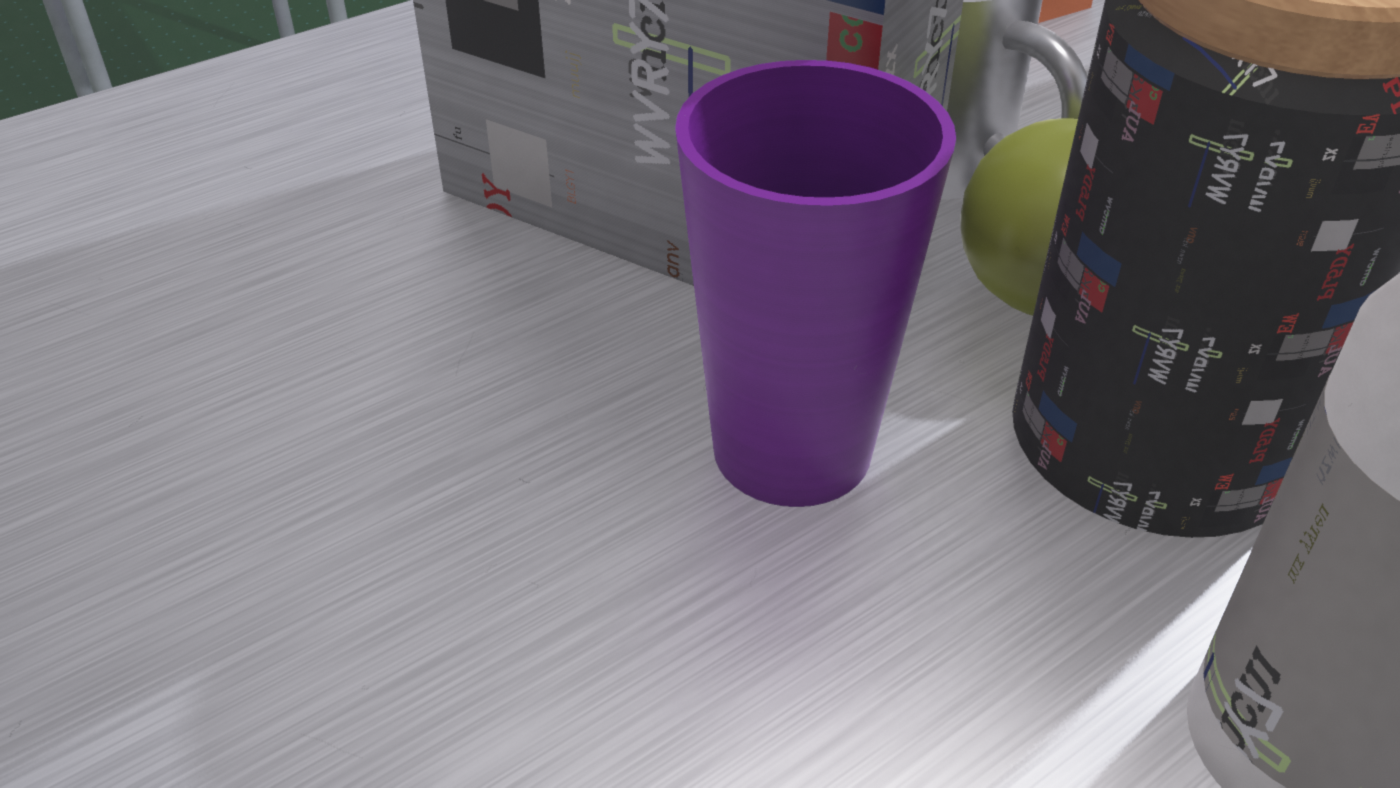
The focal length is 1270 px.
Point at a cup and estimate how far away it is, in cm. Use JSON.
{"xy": [806, 262], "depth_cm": 28.6}
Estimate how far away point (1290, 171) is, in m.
0.26
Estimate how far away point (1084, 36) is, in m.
0.56
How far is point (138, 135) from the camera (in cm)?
49.7
